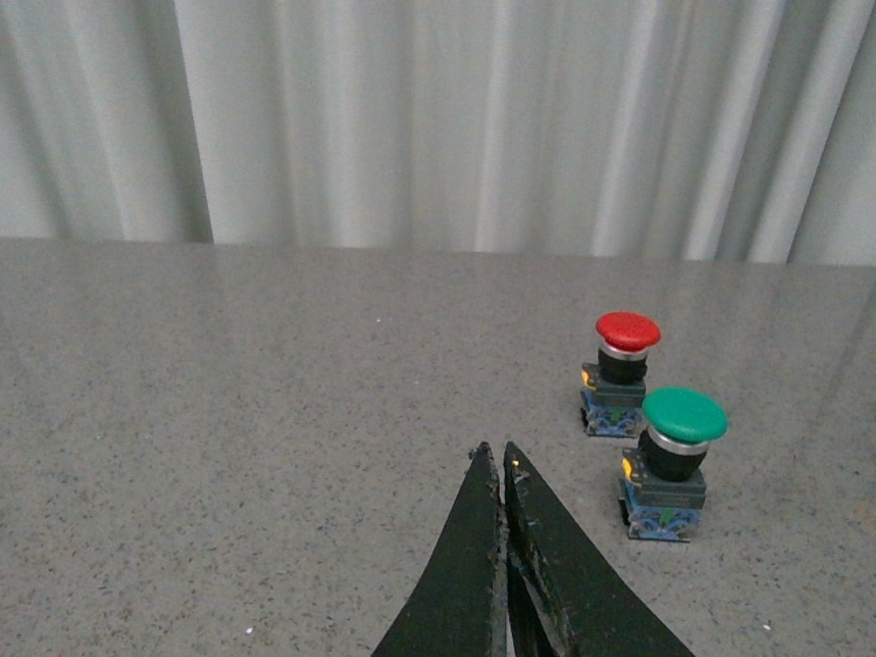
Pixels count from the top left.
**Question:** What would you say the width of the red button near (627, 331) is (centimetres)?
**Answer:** My estimate is 3.6 cm.

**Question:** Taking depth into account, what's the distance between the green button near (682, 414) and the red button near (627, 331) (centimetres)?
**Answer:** The distance is about 8.2 cm.

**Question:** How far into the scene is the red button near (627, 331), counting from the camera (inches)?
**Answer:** It's roughly 12.8 in from the lens.

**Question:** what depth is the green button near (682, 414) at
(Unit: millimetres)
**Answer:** Depth: 253 mm.

